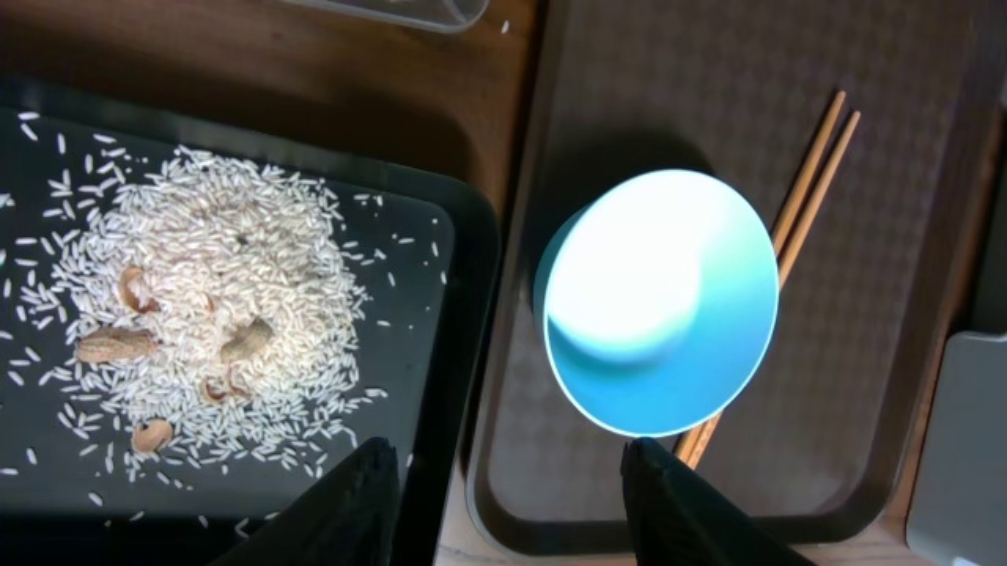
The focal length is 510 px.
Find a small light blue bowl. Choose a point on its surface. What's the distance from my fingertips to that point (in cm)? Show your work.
Where the fingertips would meet: pixel (502, 464), depth ≈ 9.5 cm
Small light blue bowl: pixel (655, 296), depth ≈ 26.8 cm
Ahead = object depth − fingertip depth = 26.8 − 9.5 = 17.3 cm
Right of the fingertips ≈ 7.8 cm
Down from the fingertips ≈ -2.7 cm
Distance = √(ahead² + right² + down²) = √(17.3² + 7.8² + (-2.7)²) = 19.2 cm
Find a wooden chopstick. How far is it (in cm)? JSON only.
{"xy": [789, 242], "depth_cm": 29.6}
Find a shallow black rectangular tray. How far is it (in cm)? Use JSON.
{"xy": [417, 356], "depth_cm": 24.1}
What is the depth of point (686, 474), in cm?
7.6
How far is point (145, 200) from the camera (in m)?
0.197
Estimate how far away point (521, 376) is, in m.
0.257
